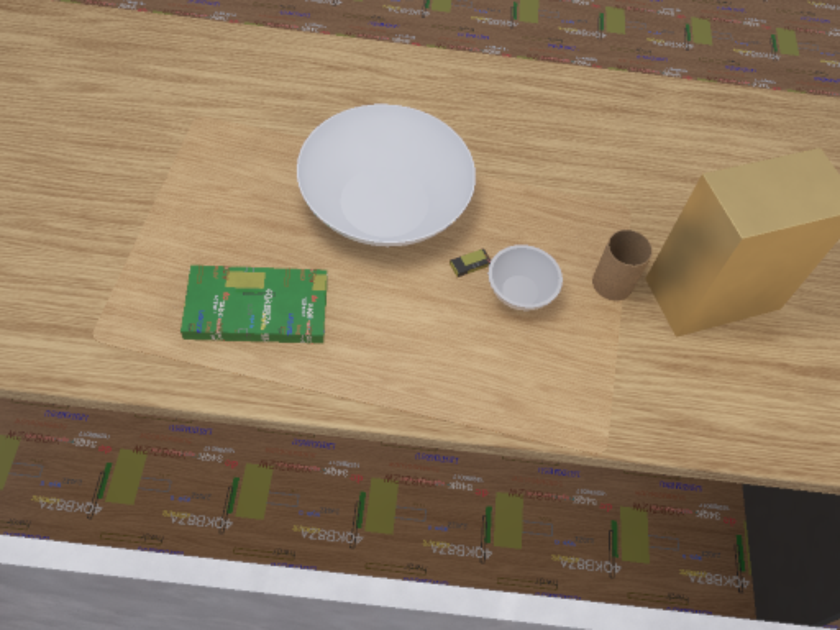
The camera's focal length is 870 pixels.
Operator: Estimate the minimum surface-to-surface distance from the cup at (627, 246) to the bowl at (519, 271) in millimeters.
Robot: 54
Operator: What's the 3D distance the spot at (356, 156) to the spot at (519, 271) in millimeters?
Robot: 289
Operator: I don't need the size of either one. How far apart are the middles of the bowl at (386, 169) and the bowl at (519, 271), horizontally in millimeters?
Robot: 233
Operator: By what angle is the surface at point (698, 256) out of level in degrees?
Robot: 90
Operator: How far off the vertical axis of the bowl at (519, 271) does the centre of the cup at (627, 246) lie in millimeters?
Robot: 131
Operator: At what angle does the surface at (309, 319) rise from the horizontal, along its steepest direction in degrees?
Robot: 0
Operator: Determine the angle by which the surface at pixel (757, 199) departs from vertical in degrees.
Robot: 90
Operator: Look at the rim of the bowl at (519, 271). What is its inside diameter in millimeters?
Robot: 88
